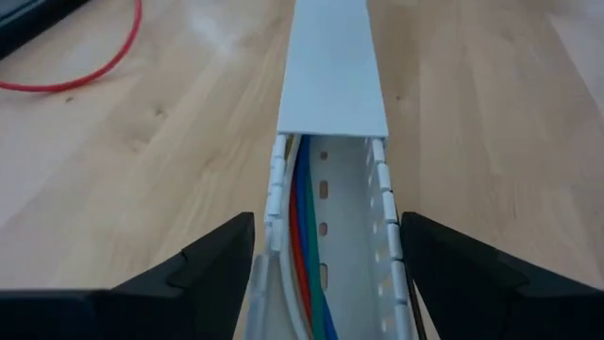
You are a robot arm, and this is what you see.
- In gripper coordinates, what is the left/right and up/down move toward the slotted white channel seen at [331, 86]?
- 3mm right, 44mm up.
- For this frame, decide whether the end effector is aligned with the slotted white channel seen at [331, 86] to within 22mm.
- No.
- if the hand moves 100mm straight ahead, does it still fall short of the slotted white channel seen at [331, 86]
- No.
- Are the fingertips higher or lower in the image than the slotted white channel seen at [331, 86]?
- Lower.
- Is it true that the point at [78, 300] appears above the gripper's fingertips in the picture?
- No.
